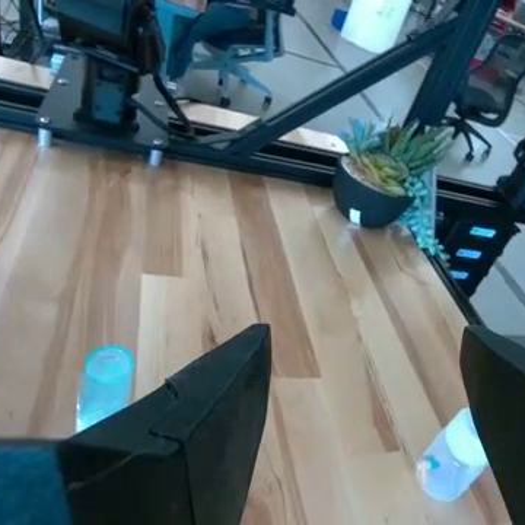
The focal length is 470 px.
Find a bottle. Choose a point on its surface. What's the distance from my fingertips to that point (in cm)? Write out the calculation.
Where the fingertips would meet: at (376, 349), depth: about 11.0 cm
Bottle: at (454, 461), depth: about 28.9 cm
Forward = object depth - fingertip depth = 28.9 - 11.0 = 17.9 cm
Right of the fingertips: about 6.5 cm
Down from the fingertips: about 10.1 cm
Straight-line distance = sqrt(forward^2 + right^2 + down^2) = sqrt(17.9^2 + 6.5^2 + 10.1^2) = 21.6 cm
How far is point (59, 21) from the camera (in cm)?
42.4
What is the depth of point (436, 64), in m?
0.541
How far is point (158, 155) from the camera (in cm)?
50.7
